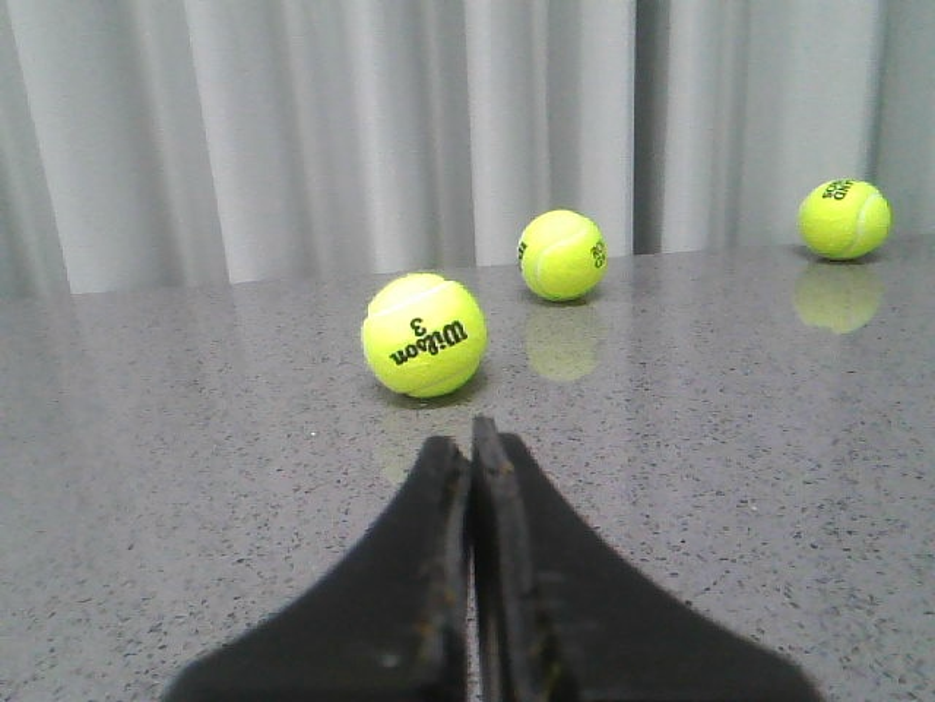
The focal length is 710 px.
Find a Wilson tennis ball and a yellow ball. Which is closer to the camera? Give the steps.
Wilson tennis ball: at (563, 249), depth ≈ 51.8 cm
Yellow ball: at (424, 332), depth ≈ 36.7 cm
Comparison: 36.7 < 51.8
Closer to the camera: yellow ball
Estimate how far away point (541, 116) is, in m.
0.658
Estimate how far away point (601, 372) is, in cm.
41.8
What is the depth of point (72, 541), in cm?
29.1
